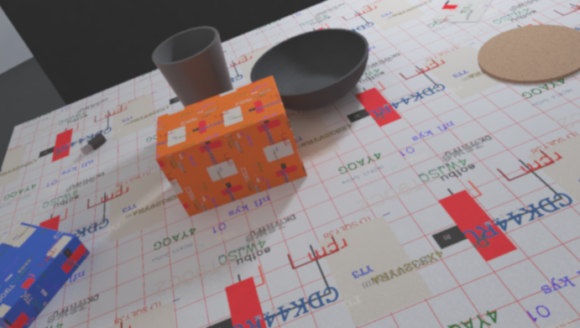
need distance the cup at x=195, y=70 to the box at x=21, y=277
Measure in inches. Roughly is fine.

Roughly 10 inches.

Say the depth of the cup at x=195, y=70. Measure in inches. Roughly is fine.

20 inches, roughly.

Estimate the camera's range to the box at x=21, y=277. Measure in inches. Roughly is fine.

Somewhere near 17 inches.

